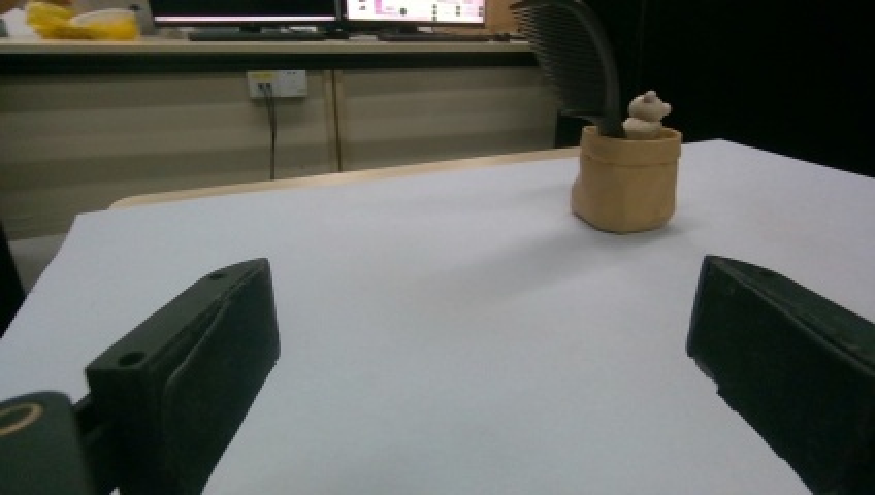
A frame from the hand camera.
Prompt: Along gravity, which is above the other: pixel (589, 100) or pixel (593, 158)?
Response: It's pixel (589, 100).

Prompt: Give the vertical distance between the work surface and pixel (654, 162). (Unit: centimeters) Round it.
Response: Its height is 6 cm.

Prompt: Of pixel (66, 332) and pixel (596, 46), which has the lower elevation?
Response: It's pixel (66, 332).

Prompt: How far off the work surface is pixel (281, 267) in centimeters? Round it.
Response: It's 0 cm up.

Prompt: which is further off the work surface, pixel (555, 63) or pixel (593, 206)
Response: It's pixel (555, 63).

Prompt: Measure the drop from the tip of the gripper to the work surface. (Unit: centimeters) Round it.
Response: I'd estimate 10 cm.

